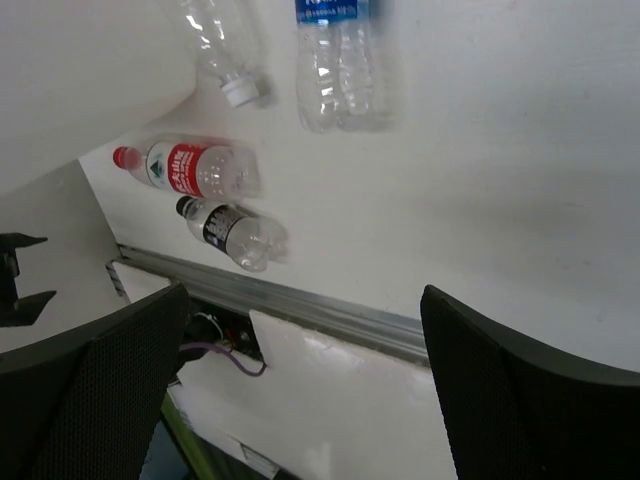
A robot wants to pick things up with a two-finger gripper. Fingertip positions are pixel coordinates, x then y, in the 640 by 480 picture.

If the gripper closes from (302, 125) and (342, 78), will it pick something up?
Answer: Yes

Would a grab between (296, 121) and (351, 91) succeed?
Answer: Yes

